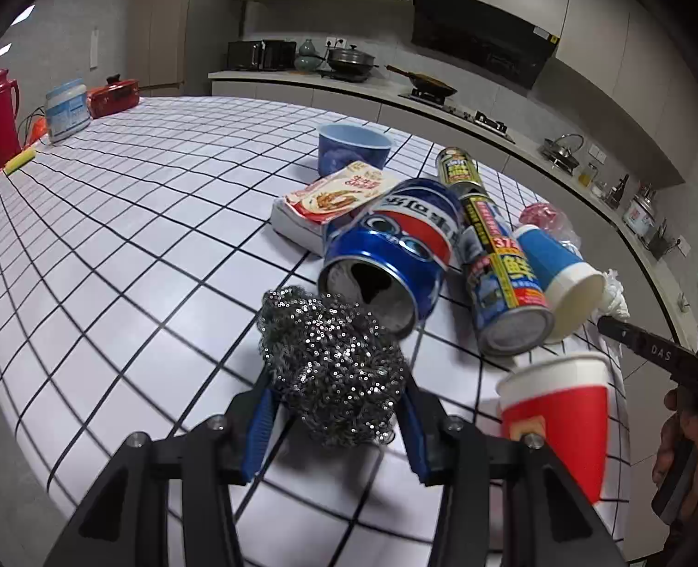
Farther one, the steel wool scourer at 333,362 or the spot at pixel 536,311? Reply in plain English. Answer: The spot at pixel 536,311 is the farther one.
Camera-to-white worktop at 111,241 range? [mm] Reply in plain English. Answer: I'd say 169 mm.
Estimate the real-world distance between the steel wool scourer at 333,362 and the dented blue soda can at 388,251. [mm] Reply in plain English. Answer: Straight line: 55 mm.
